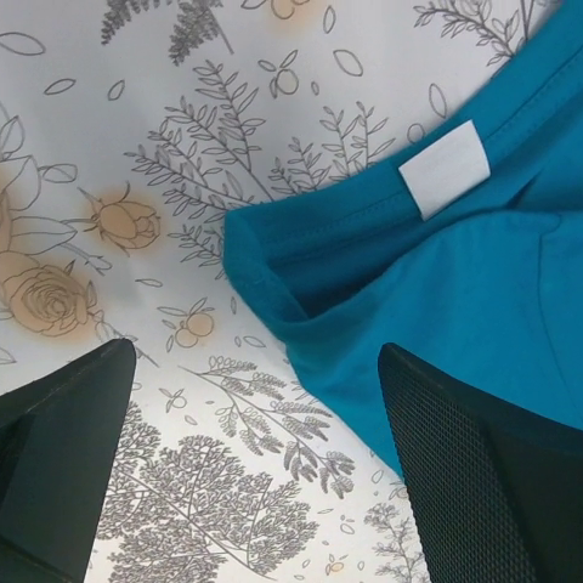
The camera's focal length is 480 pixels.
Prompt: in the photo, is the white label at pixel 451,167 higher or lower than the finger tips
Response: Higher

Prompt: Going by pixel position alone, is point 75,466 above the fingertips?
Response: No

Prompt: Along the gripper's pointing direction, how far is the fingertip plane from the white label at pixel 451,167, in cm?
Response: 4.9 centimetres

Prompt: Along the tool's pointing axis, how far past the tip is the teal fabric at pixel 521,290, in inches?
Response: 1.2 inches

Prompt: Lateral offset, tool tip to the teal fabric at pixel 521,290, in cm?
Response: Right: 9.8 centimetres

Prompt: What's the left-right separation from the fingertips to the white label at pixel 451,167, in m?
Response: Right: 0.064 metres

